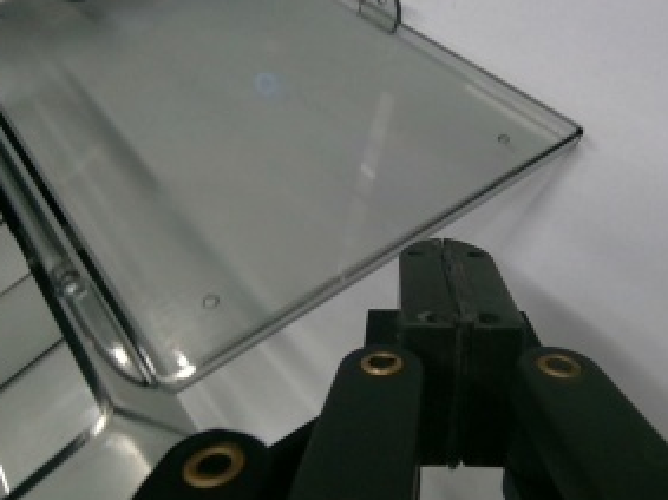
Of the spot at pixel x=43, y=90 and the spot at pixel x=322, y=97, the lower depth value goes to the spot at pixel x=322, y=97.
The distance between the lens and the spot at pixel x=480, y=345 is 7.1 centimetres.
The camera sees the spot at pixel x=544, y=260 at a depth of 12.0 centimetres.
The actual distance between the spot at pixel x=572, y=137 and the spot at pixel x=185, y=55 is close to 14.3 centimetres.
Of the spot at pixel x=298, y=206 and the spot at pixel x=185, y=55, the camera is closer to the spot at pixel x=298, y=206.
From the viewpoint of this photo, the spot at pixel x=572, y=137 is 13.4 centimetres away.
